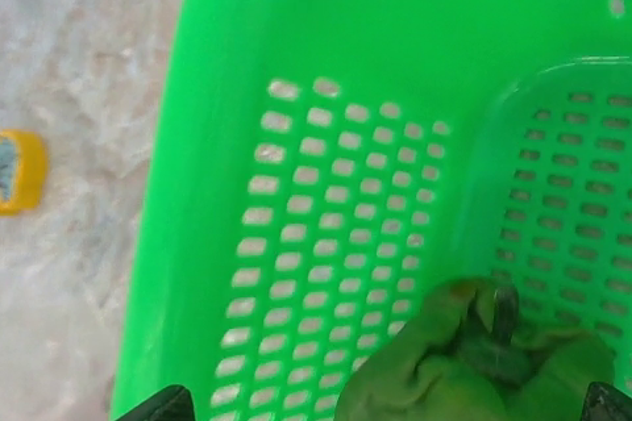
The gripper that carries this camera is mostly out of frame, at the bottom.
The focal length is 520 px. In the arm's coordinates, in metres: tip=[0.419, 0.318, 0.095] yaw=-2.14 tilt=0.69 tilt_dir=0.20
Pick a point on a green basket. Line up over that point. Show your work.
Green basket: pixel (419, 98)
Where the gripper would land: (431, 386)
Offset right in the image ≈ -0.016 m
Offset up in the image ≈ 0.072 m
Image right, in the arm's axes = (cos(yaw), sin(yaw)) = (cos(-2.14), sin(-2.14)) = (-0.539, -0.842)
Image up, in the arm's axes = (-sin(yaw), cos(yaw)) = (0.842, -0.539)
Move = offset right × image right + offset up × image up = -0.016 × (-0.539, -0.842) + 0.072 × (0.842, -0.539) = (0.069, -0.025) m
Target = tip + move = (0.419, 0.318) + (0.069, -0.025) = (0.488, 0.293) m
Length of the move = √(0.069² + (-0.025)²) = 0.073 m
Already lined up (within 0.02 m)? 0.073 ≥ 0.02, so no
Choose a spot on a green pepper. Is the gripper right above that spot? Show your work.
Green pepper: pixel (457, 420)
Where the gripper would land: (431, 386)
Offset right in the image ≈ 0.007 m
Offset up in the image ≈ -0.005 m
Image right, in the arm's axes = (cos(yaw), sin(yaw)) = (cos(-2.14), sin(-2.14)) = (-0.539, -0.842)
Image up, in the arm's axes = (-sin(yaw), cos(yaw)) = (0.842, -0.539)
Move = offset right × image right + offset up × image up = 0.007 × (-0.539, -0.842) + (-0.005) × (0.842, -0.539) = (-0.008, -0.003) m
Target = tip + move = (0.419, 0.318) + (-0.008, -0.003) = (0.411, 0.315) m
Length of the move = √((-0.008)² + (-0.003)²) = 0.009 m
Lined up (within 0.02 m)? 0.009 < 0.02, so yes
